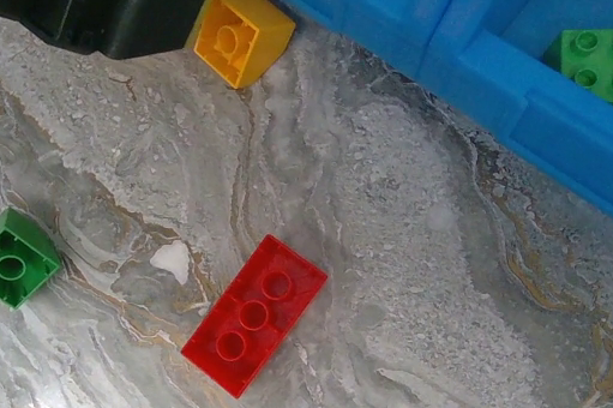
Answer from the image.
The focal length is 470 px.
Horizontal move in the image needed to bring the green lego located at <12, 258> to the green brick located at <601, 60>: right.
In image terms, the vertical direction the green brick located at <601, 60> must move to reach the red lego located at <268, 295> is down.
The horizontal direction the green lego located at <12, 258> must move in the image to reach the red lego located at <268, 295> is right.
